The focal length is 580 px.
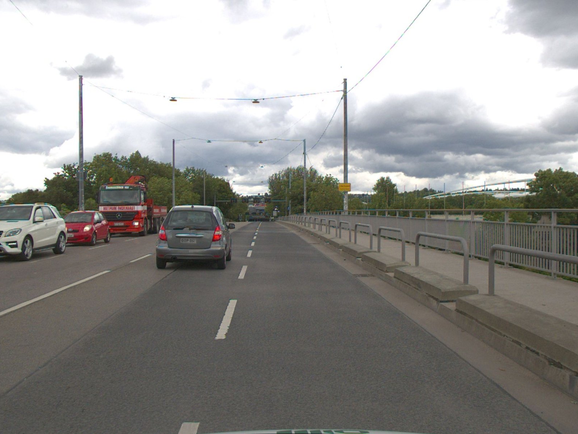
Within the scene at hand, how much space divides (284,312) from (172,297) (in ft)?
8.27

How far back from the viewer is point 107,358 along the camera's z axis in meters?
6.16

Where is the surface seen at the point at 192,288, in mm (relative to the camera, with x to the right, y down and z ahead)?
(-1930, 1347, 11644)

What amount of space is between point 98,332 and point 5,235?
11718mm

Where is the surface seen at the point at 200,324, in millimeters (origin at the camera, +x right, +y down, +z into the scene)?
(-1212, 1398, 8003)

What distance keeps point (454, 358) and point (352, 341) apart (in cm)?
125

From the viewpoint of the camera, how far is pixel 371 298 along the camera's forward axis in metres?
10.6

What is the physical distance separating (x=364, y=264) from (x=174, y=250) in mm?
5204

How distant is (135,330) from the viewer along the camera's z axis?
25.1ft

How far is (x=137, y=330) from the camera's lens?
7.51 metres

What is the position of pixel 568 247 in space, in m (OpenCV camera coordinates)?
(5.29, 0.55, 11.02)

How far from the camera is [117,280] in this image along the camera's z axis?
12710 millimetres

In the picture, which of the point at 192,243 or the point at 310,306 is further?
the point at 192,243

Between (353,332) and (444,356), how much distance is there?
1423 millimetres

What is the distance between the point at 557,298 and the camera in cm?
921

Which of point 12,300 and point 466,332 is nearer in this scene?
point 466,332

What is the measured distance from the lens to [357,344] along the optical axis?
6.93 m

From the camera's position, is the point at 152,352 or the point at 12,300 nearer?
the point at 152,352

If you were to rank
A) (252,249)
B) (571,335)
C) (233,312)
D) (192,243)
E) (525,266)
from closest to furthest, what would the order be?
(571,335) < (233,312) < (525,266) < (192,243) < (252,249)

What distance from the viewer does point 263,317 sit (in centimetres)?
863

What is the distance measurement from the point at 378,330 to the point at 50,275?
911 cm

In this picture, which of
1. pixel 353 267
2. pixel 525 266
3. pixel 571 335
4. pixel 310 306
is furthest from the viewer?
pixel 353 267

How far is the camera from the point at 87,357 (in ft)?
20.3
